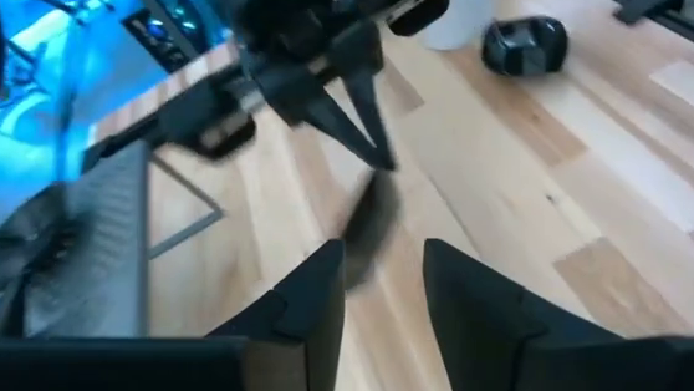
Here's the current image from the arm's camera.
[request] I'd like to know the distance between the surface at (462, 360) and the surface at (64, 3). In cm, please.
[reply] 473.0 centimetres
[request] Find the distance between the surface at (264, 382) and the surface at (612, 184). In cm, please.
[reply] 36.9 centimetres
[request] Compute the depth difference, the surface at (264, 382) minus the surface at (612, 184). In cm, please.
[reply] -28.9 centimetres
